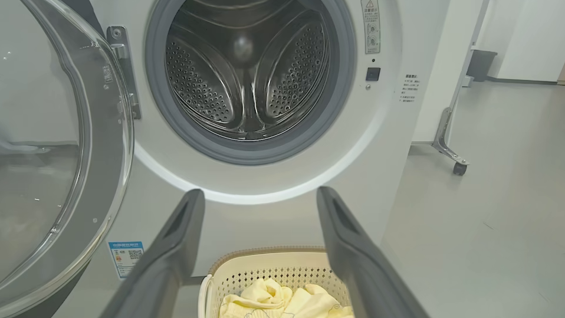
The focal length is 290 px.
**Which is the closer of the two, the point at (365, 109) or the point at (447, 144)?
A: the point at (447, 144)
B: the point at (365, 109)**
B

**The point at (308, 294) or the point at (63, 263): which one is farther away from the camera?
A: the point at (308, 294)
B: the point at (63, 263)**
A

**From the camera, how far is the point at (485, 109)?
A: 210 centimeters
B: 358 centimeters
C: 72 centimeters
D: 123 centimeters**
A

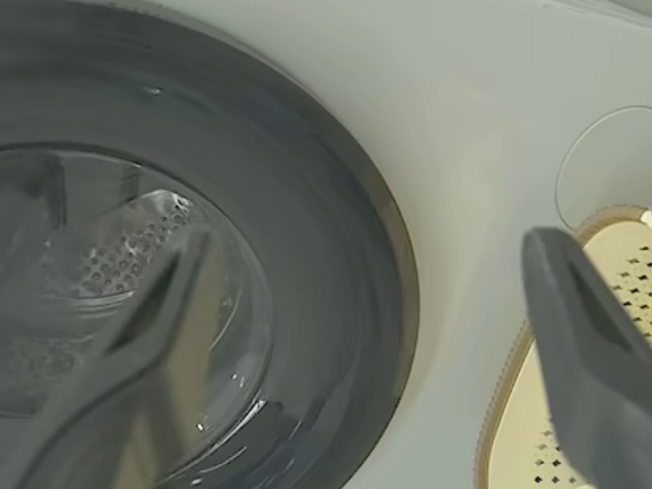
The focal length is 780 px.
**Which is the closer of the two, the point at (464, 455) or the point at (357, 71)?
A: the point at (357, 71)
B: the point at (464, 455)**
A

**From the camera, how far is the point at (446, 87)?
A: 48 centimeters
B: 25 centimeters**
A

